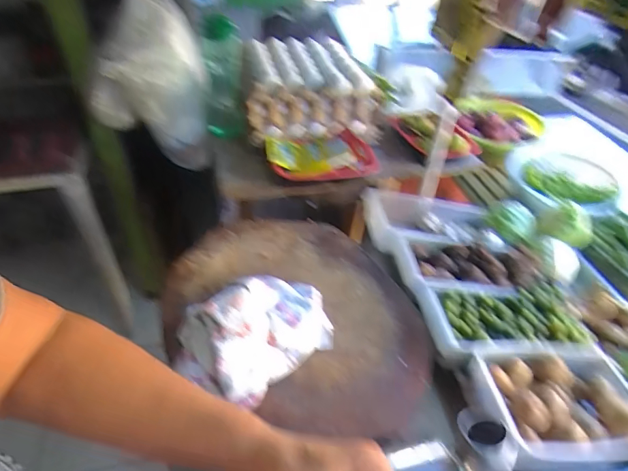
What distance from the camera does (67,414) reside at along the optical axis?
332mm

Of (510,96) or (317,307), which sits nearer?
(317,307)

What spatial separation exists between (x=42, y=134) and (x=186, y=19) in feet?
1.466

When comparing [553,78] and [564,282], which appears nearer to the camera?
[564,282]

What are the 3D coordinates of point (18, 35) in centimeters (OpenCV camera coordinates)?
(-85.2, -57.9, 124.0)

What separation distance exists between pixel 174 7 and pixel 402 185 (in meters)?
0.661

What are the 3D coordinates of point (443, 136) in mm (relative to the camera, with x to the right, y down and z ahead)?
(274, -210, 908)

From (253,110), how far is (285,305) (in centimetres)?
46.6

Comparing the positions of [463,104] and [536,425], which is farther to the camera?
[463,104]

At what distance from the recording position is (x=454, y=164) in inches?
37.45

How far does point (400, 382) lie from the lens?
0.623 metres

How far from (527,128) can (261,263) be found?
895 millimetres

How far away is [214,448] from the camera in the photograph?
31.4 centimetres

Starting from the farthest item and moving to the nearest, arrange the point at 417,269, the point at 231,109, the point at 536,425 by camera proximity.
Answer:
the point at 231,109 → the point at 417,269 → the point at 536,425

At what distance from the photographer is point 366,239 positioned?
37.35 inches

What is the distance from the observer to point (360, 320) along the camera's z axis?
0.706m

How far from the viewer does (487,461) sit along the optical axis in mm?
486

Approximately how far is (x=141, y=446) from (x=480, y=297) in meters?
0.598

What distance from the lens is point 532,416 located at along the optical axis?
1.880ft

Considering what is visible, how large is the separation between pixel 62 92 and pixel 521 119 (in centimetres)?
129.0

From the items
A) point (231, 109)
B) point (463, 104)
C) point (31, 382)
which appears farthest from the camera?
point (463, 104)

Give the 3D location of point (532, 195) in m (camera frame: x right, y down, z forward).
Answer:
(0.517, -0.094, 1.015)

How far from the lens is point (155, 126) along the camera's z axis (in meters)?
1.002
